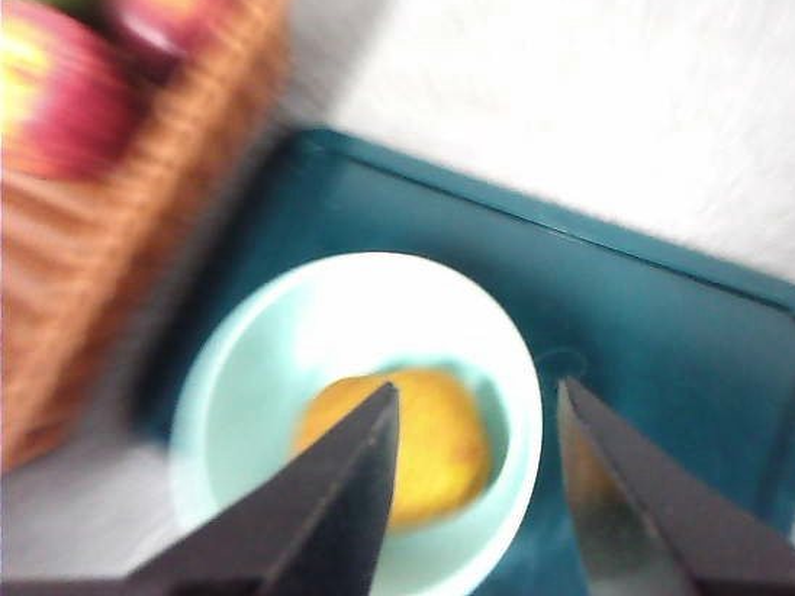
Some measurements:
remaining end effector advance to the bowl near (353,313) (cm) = 13
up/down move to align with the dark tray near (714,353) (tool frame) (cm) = down by 6
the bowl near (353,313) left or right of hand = left
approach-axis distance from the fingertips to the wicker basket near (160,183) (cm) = 15
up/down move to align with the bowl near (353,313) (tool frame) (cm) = down by 5
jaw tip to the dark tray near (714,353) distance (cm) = 16
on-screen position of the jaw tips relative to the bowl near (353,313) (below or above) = below
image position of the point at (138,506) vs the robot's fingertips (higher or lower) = lower
